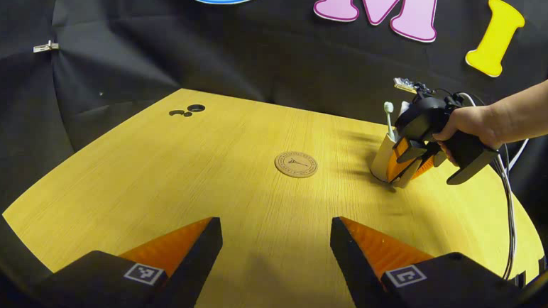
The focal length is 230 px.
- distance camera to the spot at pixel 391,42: 49 centimetres.
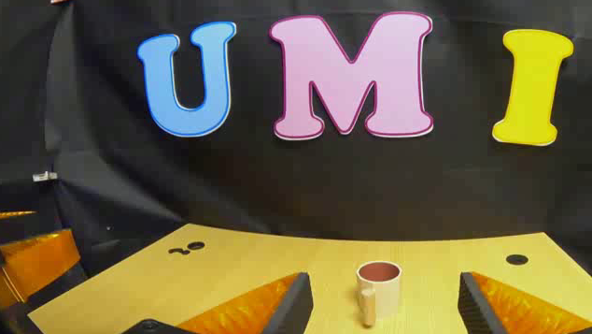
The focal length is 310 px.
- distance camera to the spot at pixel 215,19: 65 centimetres.
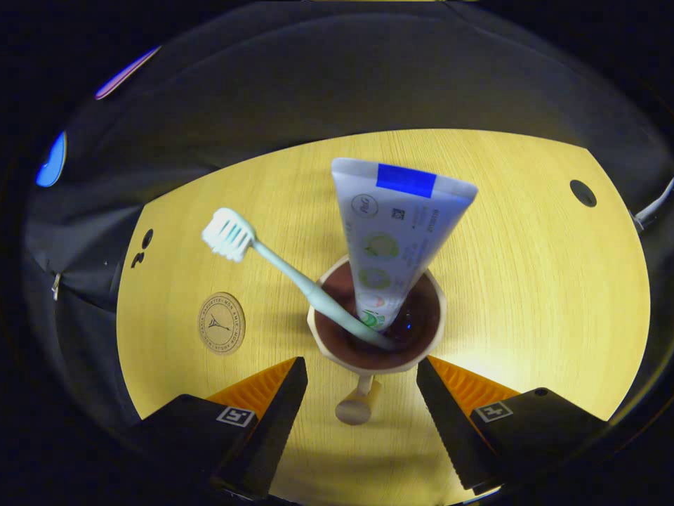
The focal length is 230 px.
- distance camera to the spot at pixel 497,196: 22 centimetres.
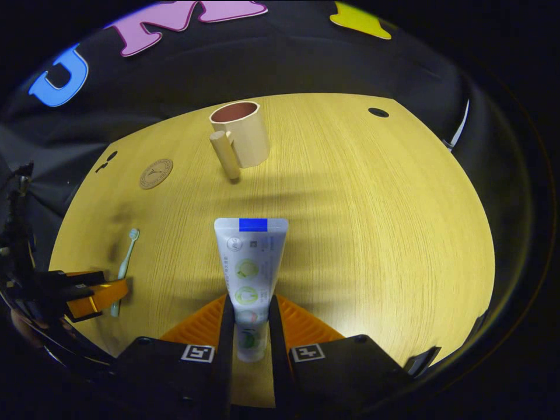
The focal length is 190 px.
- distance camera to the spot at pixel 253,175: 30 centimetres.
